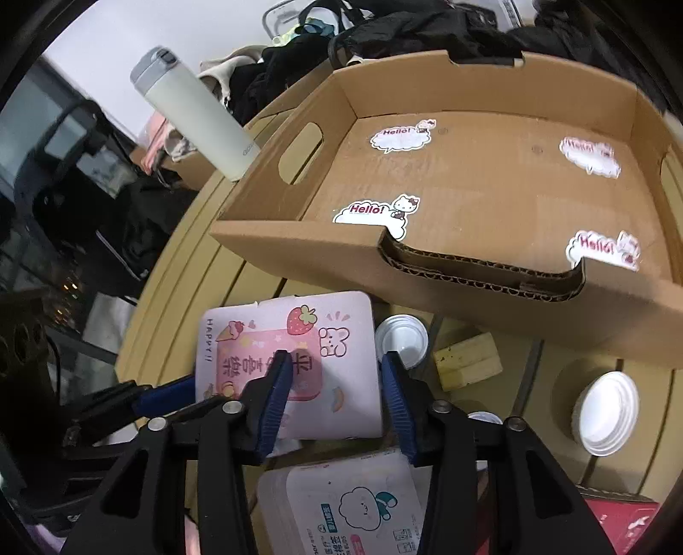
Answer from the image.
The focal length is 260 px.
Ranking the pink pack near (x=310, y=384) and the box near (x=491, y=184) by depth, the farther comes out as the box.
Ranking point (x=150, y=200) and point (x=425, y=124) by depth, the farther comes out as point (x=150, y=200).
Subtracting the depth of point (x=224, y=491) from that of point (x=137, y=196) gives 50.9 cm.
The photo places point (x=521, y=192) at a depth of 13.4 cm.
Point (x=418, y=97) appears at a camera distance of 19.5 cm.
